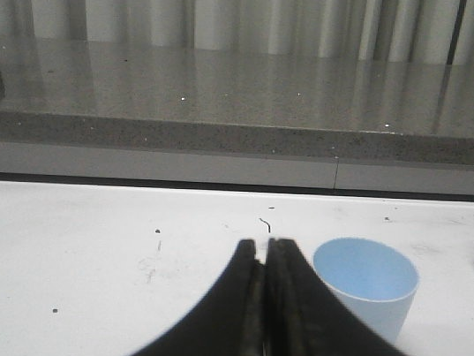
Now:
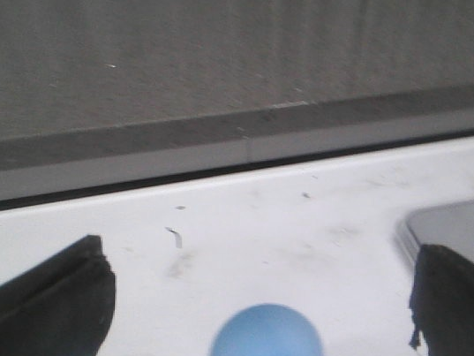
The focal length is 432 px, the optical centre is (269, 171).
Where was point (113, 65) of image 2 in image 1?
[228, 95]
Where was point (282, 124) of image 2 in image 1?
[372, 151]
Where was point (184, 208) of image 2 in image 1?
[274, 208]
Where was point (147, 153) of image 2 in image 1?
[249, 157]
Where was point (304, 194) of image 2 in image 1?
[386, 218]
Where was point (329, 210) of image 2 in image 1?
[410, 231]
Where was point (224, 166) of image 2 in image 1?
[311, 185]
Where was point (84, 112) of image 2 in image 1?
[205, 115]
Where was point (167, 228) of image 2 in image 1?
[260, 218]
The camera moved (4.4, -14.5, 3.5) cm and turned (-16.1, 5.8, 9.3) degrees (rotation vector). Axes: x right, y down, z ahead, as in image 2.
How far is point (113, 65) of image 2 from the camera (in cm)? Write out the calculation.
Match in image 1: (228, 95)
Lens distortion: small
Corrected for the turn = (228, 95) rotated by (16.1, -5.8, -9.3) degrees = (153, -30)
Shift in y = -30 - 65 = -95 px
Pixels from centre = -30 - 171 = -201 px
Depth = (focal length * move down - pixels from centre * move ahead) / shift = (432 * (-14.5) - (-201) * 3.5) / (-95) = (-6264 - (-703.5)) / (-95) = -5560.5 / (-95) = 58.5 cm
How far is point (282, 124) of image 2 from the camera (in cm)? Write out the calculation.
Match in image 1: (372, 151)
Lens distortion: small
Corrected for the turn = (372, 151) rotated by (16.1, -5.8, -9.3) degrees = (316, 12)
Shift in y = 12 - 124 = -112 px
Pixels from centre = 12 - 171 = -159 px
Depth = (focal length * move down - pixels from centre * move ahead) / shift = (432 * (-14.5) - (-159) * 3.5) / (-112) = (-6264 - (-556.5)) / (-112) = -5707.5 / (-112) = 51.0 cm
